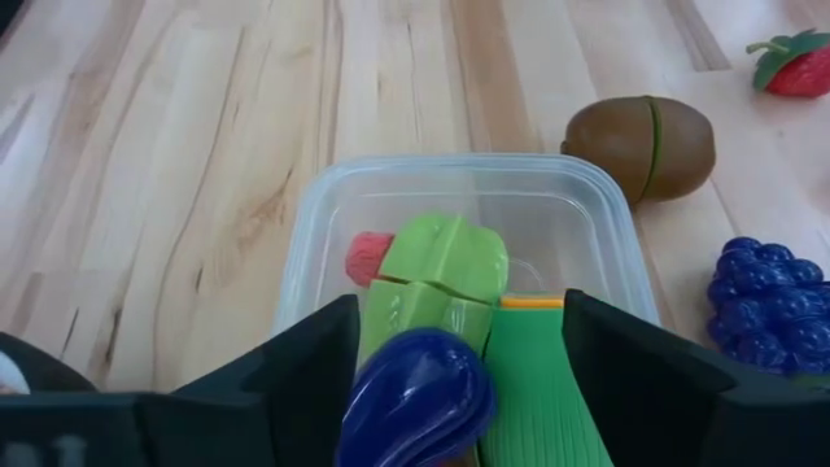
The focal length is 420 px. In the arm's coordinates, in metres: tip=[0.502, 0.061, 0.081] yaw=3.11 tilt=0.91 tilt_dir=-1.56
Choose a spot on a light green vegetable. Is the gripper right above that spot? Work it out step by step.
Light green vegetable: pixel (441, 265)
Spot straight below the gripper: (456, 335)
Offset right in the picture ≈ -0.004 m
Offset up in the picture ≈ 0.032 m
Picture right, in the arm's axes = (cos(yaw), sin(yaw)) = (cos(3.11), sin(3.11)) = (-1.000, 0.032)
Picture up, in the arm's axes = (-sin(yaw), cos(yaw)) = (-0.032, -1.000)
Move = offset right × picture right + offset up × picture up = -0.004 × (-1.000, 0.032) + 0.032 × (-0.032, -1.000) = (0.003, -0.032) m
Target = tip + move = (0.502, 0.061) + (0.003, -0.032) = (0.505, 0.029) m
Length of the move = √(0.003² + (-0.032)²) = 0.032 m
Lined up (within 0.02 m)? 0.032 ≥ 0.02, so no
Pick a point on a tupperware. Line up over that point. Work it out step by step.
Tupperware: pixel (454, 195)
Spot straight below the gripper: (456, 335)
Offset right in the picture ≈ 0.002 m
Offset up in the picture ≈ 0.065 m
Picture right, in the arm's axes = (cos(yaw), sin(yaw)) = (cos(3.11), sin(3.11)) = (-1.000, 0.032)
Picture up, in the arm's axes = (-sin(yaw), cos(yaw)) = (-0.032, -1.000)
Move = offset right × picture right + offset up × picture up = 0.002 × (-1.000, 0.032) + 0.065 × (-0.032, -1.000) = (-0.004, -0.065) m
Target = tip + move = (0.502, 0.061) + (-0.004, -0.065) = (0.498, -0.004) m
Length of the move = √((-0.004)² + (-0.065)²) = 0.065 m
Already lined up (within 0.02 m)? 0.065 ≥ 0.02, so no
